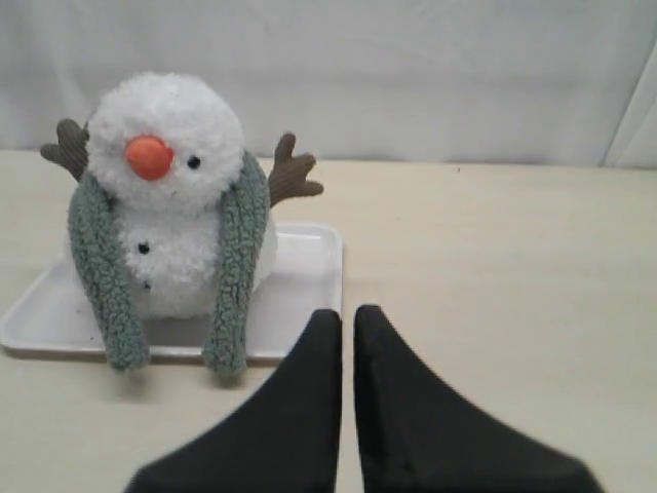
camera range to the white curtain at (411, 72):
648 mm.
dist the green scarf at (238, 258) to the white curtain at (411, 72):
408 mm.
larger camera distance the point at (221, 165) or the pale tray at (306, 269):
The pale tray at (306, 269).
direct distance the pale tray at (306, 269)–the plush snowman at (176, 241):
157 mm.
sensor-to-green scarf at (238, 258) distance:
346 mm.
the plush snowman at (176, 241) distance to camera:
351 mm.
